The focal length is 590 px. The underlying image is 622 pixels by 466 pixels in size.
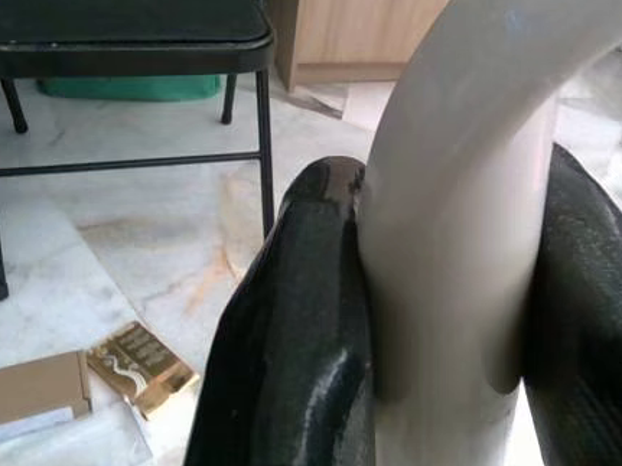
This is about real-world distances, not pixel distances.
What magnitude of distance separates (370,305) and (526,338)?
0.066 ft

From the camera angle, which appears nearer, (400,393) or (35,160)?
(400,393)

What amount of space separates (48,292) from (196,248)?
0.229m

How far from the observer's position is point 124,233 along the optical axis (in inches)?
39.58

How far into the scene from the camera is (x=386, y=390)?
7.3 cm

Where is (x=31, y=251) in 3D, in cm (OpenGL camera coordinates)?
(-43.7, -2.7, -95.6)

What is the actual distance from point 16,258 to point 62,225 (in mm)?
88

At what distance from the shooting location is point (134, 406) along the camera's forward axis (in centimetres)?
79.4

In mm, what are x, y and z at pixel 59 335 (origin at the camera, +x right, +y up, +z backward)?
(-352, -143, -866)

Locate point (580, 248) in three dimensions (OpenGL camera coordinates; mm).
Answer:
(30, -2, -61)

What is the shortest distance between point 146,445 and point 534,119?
2.613 ft

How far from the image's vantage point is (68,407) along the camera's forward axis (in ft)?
2.522

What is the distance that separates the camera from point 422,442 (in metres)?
0.079

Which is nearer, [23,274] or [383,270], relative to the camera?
[383,270]

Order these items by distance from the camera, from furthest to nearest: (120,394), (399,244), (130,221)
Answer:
(130,221) > (120,394) > (399,244)

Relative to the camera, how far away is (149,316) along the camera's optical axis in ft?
2.957

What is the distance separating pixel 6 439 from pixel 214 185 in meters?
0.526

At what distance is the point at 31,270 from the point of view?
93.5 cm

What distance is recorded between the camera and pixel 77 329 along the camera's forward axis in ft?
2.872

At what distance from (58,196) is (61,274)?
6.91 inches

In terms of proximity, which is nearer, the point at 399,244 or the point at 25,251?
the point at 399,244

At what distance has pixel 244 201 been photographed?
109.5 cm

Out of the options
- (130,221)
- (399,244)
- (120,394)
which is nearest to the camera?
(399,244)
